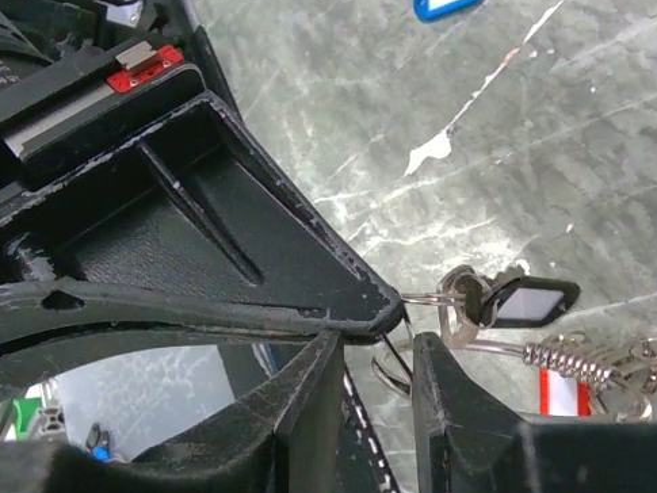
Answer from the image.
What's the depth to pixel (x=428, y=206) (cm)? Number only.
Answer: 30.5
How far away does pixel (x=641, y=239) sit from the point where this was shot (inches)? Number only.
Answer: 8.6
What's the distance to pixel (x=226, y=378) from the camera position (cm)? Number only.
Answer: 45.0
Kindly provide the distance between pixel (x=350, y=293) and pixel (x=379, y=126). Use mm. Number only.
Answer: 205
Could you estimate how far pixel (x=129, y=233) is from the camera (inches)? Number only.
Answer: 6.4
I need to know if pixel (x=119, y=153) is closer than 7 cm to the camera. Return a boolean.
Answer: False
